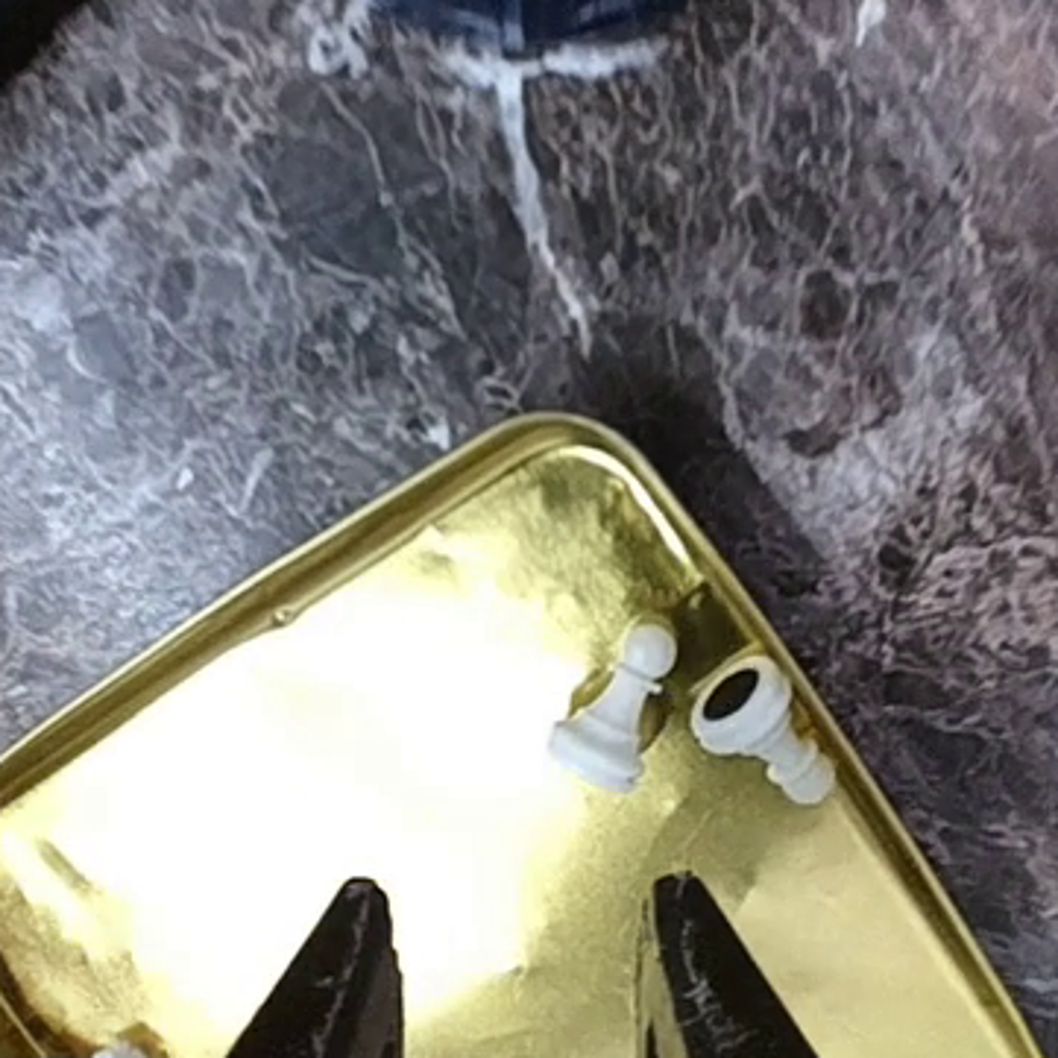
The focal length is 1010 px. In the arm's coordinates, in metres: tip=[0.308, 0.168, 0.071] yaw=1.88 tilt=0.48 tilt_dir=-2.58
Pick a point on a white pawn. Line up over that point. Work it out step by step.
White pawn: at (616, 710)
Spot straight below the gripper: (560, 780)
Offset right in the picture ≈ 0.008 m
Offset up in the picture ≈ 0.009 m
Picture right, in the arm's axes = (cos(yaw), sin(yaw)) = (cos(1.88), sin(1.88)) = (-0.304, 0.953)
Picture up, in the arm's axes = (-sin(yaw), cos(yaw)) = (-0.953, -0.304)
Move = offset right × picture right + offset up × picture up = 0.008 × (-0.304, 0.953) + 0.009 × (-0.953, -0.304) = (-0.011, 0.005) m
Target = tip + move = (0.308, 0.168) + (-0.011, 0.005) = (0.297, 0.173) m
Distance to move = √((-0.011)² + 0.005²) = 0.012 m
Lined up already (within 0.02 m)? 0.012 < 0.02, so yes
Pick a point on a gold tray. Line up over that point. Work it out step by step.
Gold tray: at (309, 789)
Spot straight below the gripper: (560, 780)
Offset right in the picture ≈ -0.043 m
Offset up in the picture ≈ -0.008 m
Picture right, in the arm's axes = (cos(yaw), sin(yaw)) = (cos(1.88), sin(1.88)) = (-0.304, 0.953)
Picture up, in the arm's axes = (-sin(yaw), cos(yaw)) = (-0.953, -0.304)
Move = offset right × picture right + offset up × picture up = -0.043 × (-0.304, 0.953) + (-0.008) × (-0.953, -0.304) = (0.021, -0.039) m
Target = tip + move = (0.308, 0.168) + (0.021, -0.039) = (0.329, 0.129) m
Distance to move = √(0.021² + (-0.039)²) = 0.044 m
Lined up already (within 0.02 m)? 0.044 ≥ 0.02, so no
